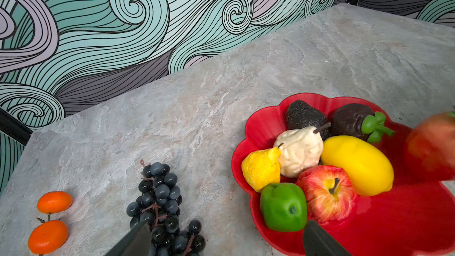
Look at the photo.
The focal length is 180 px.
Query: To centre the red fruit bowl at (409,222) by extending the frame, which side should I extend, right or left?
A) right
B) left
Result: A
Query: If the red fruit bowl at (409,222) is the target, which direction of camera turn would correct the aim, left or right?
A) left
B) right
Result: B
